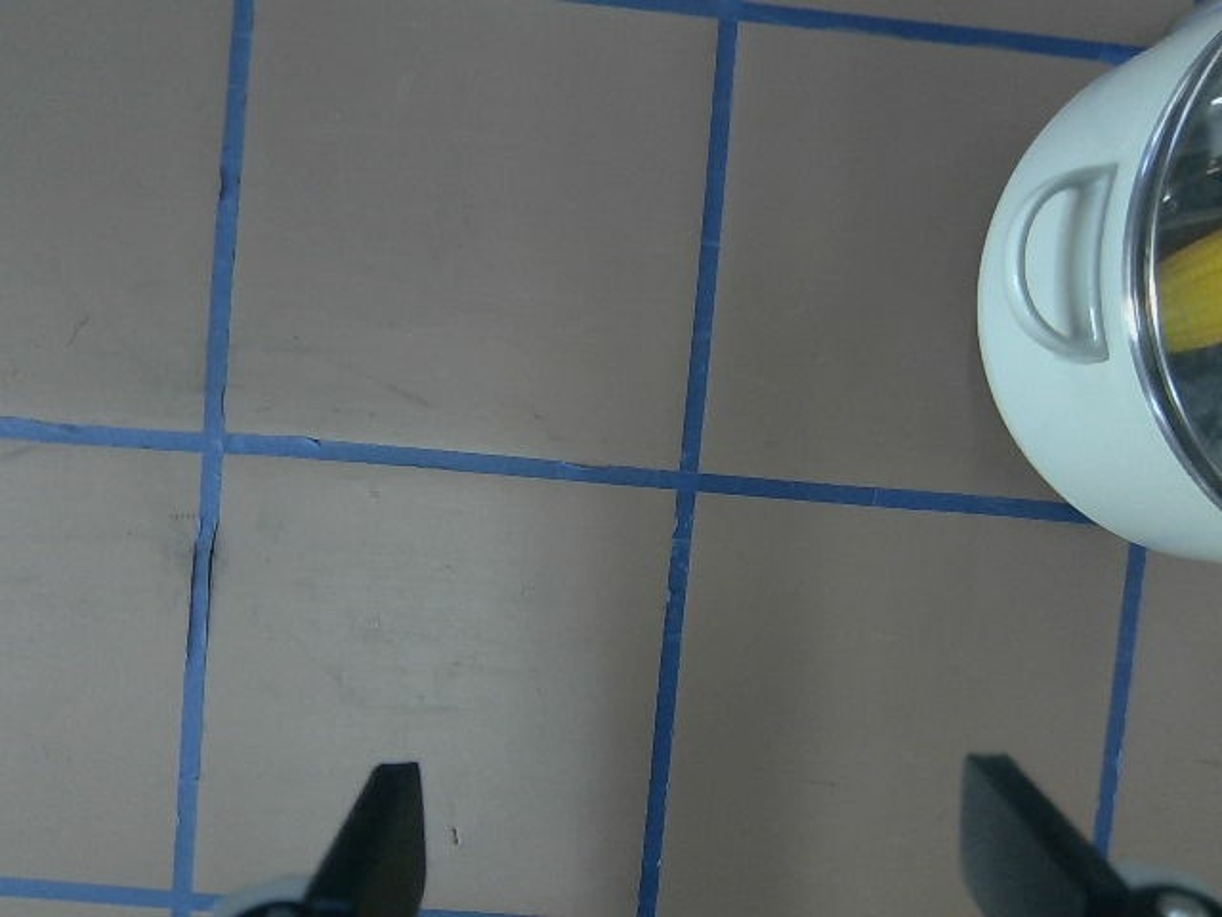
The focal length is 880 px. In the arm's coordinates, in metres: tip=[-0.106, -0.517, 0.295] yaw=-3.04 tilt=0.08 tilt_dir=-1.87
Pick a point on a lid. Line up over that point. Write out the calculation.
Lid: pixel (1169, 358)
Where the gripper would land: (624, 552)
Error right in the picture: about 0.193 m
Error up in the picture: about 0.088 m
Picture right, in the arm's axes = (cos(yaw), sin(yaw)) = (cos(-3.04), sin(-3.04)) = (-0.995, -0.101)
Picture up, in the arm's axes = (-sin(yaw), cos(yaw)) = (0.101, -0.995)
Move = error right * picture right + error up * picture up = 0.193 * (-0.995, -0.101) + 0.088 * (0.101, -0.995) = (-0.183, -0.107) m
Target = tip + move = (-0.106, -0.517) + (-0.183, -0.107) = (-0.289, -0.624) m
Length of the move = sqrt((-0.183)^2 + (-0.107)^2) = 0.212 m
Lined up before the move (within 0.02 m)? 0.212 >= 0.02, so no
